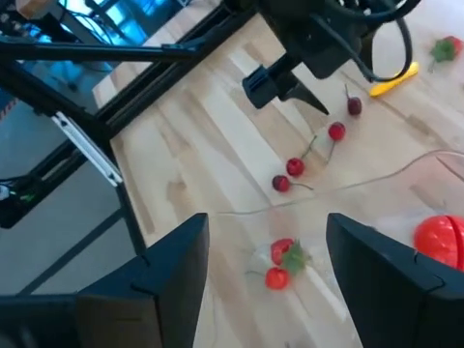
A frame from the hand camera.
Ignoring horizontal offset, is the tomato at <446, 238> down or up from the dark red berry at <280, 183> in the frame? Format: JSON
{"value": "down"}

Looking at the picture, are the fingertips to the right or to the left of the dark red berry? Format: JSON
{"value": "left"}

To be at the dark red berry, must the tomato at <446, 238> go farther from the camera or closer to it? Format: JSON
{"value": "farther"}

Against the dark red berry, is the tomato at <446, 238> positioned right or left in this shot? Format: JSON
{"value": "right"}

